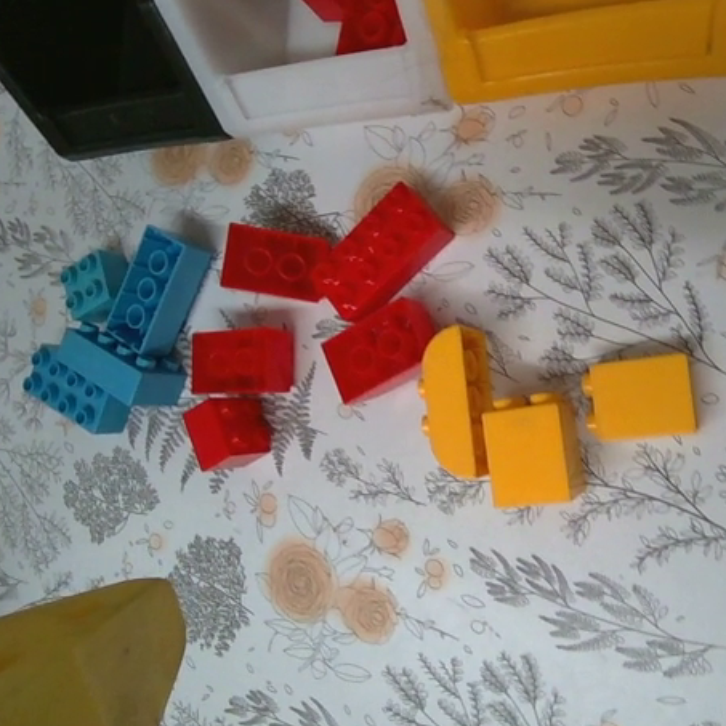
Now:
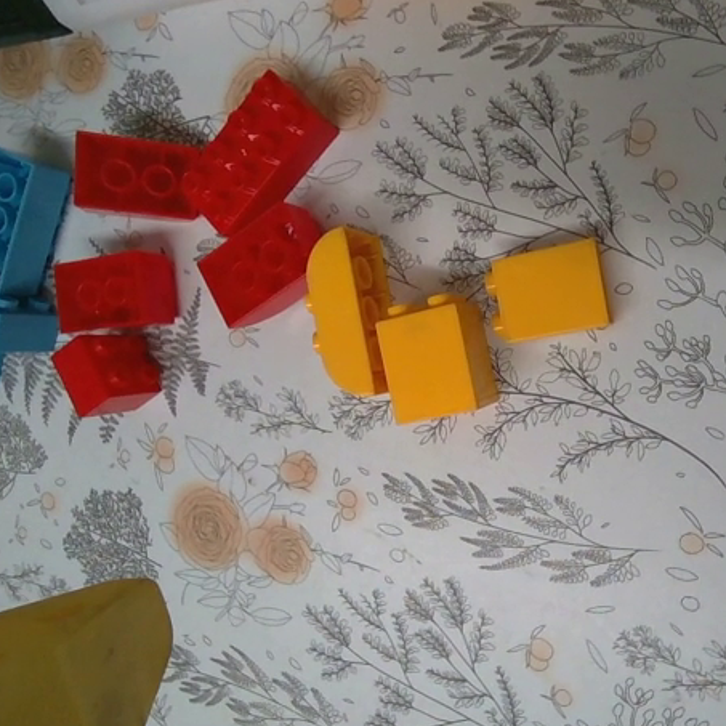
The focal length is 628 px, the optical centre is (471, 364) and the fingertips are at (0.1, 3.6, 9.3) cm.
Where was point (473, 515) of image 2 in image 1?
[553, 596]
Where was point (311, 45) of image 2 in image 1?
[436, 159]
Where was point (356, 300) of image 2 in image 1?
[465, 391]
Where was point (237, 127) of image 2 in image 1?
[368, 228]
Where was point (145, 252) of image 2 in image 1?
[271, 328]
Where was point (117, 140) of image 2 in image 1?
[262, 231]
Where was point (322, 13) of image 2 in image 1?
[448, 133]
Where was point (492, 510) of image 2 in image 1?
[572, 593]
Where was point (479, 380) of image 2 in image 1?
[570, 472]
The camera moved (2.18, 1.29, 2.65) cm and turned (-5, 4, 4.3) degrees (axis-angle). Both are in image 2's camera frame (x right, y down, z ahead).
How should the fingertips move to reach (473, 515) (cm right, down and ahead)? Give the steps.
In image 1: (553, 596)
Lens distortion: small
Without the rotation = (553, 596) rotated by (5, -4, -4.3) degrees = (522, 529)
Parallax in x = 522 − 473 = 49 px
Pixels from centre = 522 − 471 = 51 px
Depth = (focal length × move right − pixels from centre × move ahead) / parallax = (628 × 2.18 − 51 × 2.65) / 49 = (1369.04 − 135.15) / 49 = 1233.89 / 49 = 25.2 cm
Right of the camera = (x − centre x) × depth / focal length = (473 − 471) × 25.2 / 628 = 0.1 cm
Down from the camera = (y − centre y) × depth / focal length = (515 − 364) × 25.2 / 628 = 6.1 cm
Offset = (right, down, depth) − fingertips = (0.1, 6.1, 25.2) − (0.1, 3.6, 9.3) = (0.0, 2.5, 15.9) cm
Is that point where the fingertips would close? no
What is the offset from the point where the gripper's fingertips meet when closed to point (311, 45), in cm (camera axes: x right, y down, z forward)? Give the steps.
In image 1: (436, 159)
Lens distortion: small
Without the rotation = (436, 159) rotated by (5, -4, -4.3) degrees = (372, 100)
Parallax in x = 372 − 311 = 61 px
Pixels from centre = 372 − 471 = -99 px
Depth = (focal length × move right − pixels from centre × move ahead) / parallax = (628 × 2.18 − (-99) × 2.65) / 61 = (1369.04 − (-262.35)) / 61 = 1631.39 / 61 = 26.7 cm
Right of the camera ≈ -6.9 cm
Down from the camera ≈ -13.7 cm
Offset = (right, down, depth) − fingertips = (-6.9, -13.7, 26.7) − (0.1, 3.6, 9.3) = (-7.0, -17.3, 17.4) cm
Is that point where the fingertips would close? no
